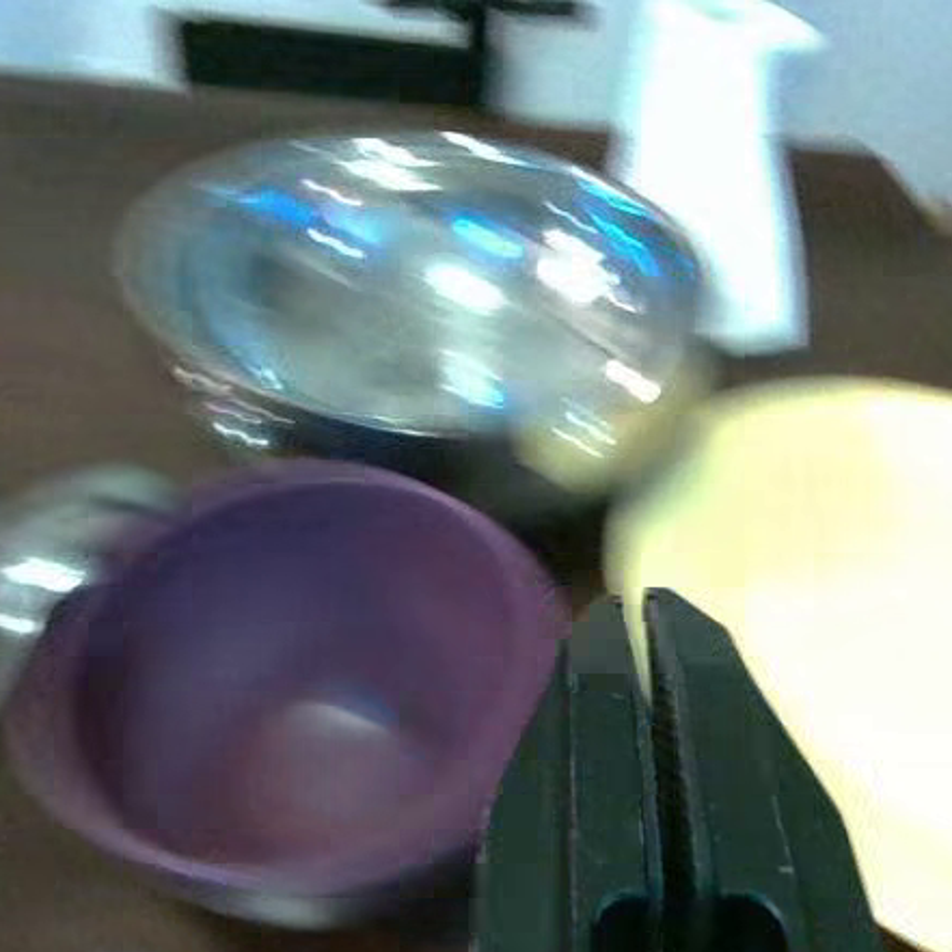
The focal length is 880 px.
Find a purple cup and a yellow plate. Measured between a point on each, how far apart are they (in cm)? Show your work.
Purple cup: at (281, 706), depth ≈ 20.9 cm
Yellow plate: at (942, 663), depth ≈ 25.5 cm
Gap across the image ≈ 18.0 cm
Depth gap = 25.5 - 20.9 = 4.6 cm
Straight-line distance = √(gap across the image² + depth gap²) = √(18.0² + 4.6²) = 18.6 cm
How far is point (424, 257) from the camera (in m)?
0.305
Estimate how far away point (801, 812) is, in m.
0.071
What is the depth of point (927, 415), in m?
0.321
